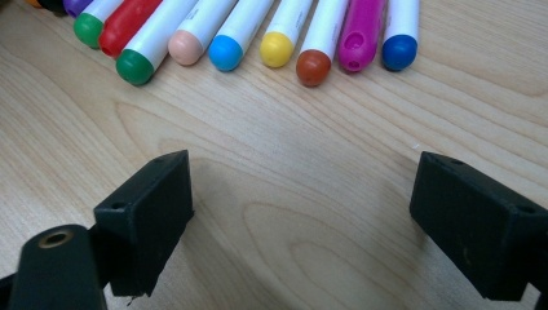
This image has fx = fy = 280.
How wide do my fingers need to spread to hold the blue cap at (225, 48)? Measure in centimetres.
1.4

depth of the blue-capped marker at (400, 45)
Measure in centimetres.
12.3

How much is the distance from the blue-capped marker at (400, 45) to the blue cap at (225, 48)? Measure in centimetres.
7.7

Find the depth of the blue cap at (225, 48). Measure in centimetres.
12.3

